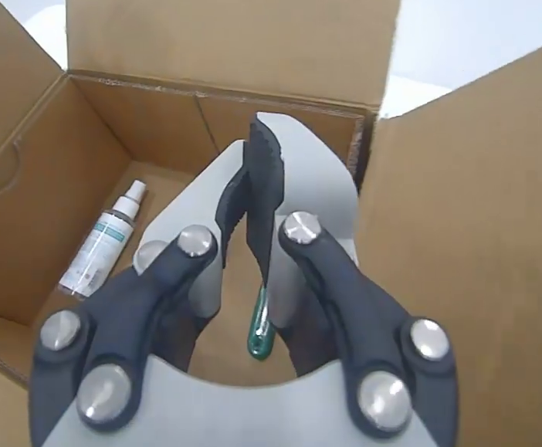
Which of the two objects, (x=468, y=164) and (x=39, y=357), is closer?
(x=39, y=357)

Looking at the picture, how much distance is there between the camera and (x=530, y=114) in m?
0.159

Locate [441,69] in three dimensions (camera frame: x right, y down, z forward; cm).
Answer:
(59.2, -52.9, 123.6)

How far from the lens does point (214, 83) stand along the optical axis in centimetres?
29.0

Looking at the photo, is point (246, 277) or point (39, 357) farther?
point (246, 277)

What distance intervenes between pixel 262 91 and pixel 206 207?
0.204 meters

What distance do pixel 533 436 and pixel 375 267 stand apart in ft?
0.305

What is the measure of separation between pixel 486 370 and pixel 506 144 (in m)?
0.093

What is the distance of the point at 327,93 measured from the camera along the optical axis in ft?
0.860

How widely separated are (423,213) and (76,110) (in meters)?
0.346

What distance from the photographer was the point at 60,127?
13.81 inches

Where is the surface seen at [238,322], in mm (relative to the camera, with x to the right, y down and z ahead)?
(-35, 93, 375)

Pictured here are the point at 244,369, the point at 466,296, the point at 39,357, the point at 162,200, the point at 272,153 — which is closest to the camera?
the point at 39,357

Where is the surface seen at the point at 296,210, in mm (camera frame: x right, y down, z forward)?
(5, -3, 98)

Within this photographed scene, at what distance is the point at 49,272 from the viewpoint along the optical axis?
0.400 meters

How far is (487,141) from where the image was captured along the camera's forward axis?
0.172 metres

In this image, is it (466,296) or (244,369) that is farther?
(244,369)

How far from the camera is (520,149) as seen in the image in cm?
15.7

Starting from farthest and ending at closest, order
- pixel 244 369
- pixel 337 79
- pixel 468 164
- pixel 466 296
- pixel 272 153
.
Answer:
1. pixel 244 369
2. pixel 337 79
3. pixel 468 164
4. pixel 466 296
5. pixel 272 153

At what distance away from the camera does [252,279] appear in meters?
0.389

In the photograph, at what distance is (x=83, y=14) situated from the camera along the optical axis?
0.308 m

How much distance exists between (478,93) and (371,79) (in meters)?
0.079

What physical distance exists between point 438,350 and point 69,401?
0.064m
